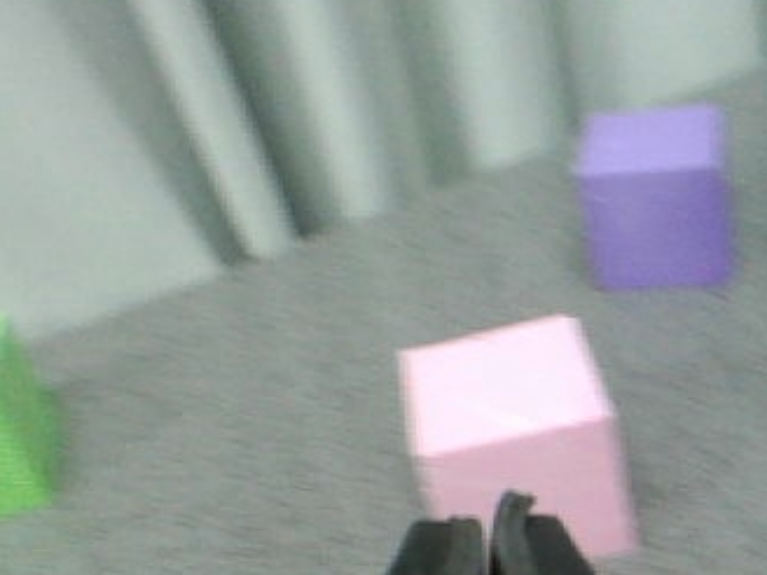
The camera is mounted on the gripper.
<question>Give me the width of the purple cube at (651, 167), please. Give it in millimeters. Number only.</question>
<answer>61</answer>
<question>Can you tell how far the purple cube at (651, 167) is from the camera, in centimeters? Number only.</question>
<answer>48.3</answer>
